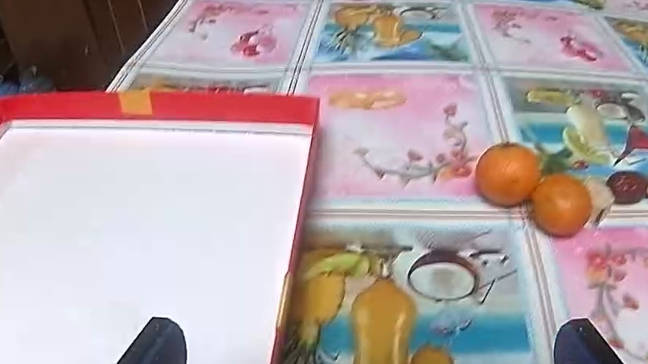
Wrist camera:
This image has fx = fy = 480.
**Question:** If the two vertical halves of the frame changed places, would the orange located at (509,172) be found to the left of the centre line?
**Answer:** Yes.

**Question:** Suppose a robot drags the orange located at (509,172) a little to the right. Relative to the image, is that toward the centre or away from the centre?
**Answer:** Away from the centre.

